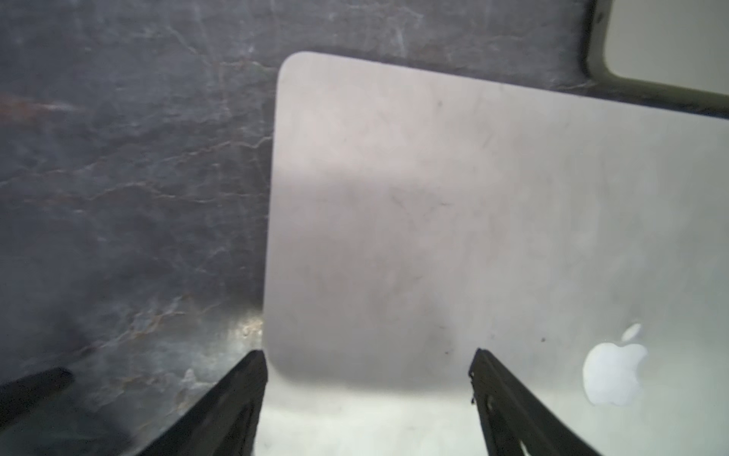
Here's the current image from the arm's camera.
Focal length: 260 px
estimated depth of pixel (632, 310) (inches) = 4
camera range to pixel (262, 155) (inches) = 4
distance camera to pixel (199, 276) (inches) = 4
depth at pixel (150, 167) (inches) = 4
